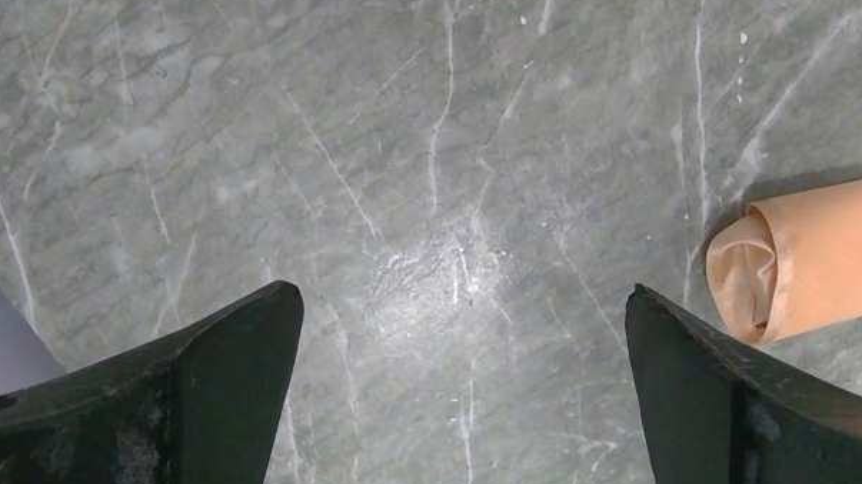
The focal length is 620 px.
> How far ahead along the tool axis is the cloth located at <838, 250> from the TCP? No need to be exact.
Roughly 11 cm.
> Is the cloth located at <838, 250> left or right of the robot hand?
Right, as far as I can tell.
